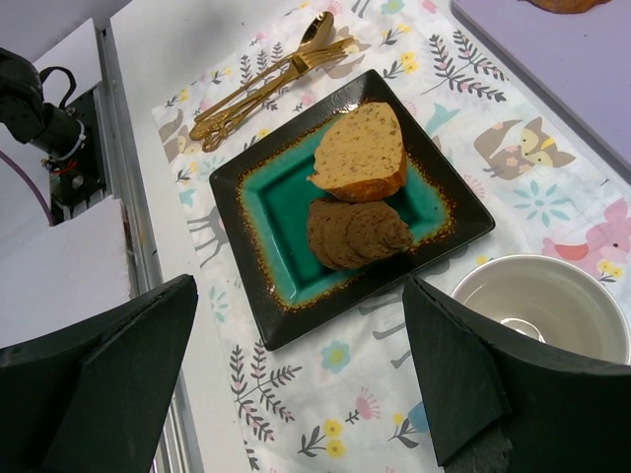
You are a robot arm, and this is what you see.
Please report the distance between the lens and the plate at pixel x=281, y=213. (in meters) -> 0.380
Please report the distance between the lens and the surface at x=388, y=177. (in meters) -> 0.279
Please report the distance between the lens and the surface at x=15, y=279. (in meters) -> 0.524
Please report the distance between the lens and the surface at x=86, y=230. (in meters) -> 0.499
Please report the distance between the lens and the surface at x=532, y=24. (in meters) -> 0.353
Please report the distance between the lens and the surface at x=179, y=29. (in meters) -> 0.583
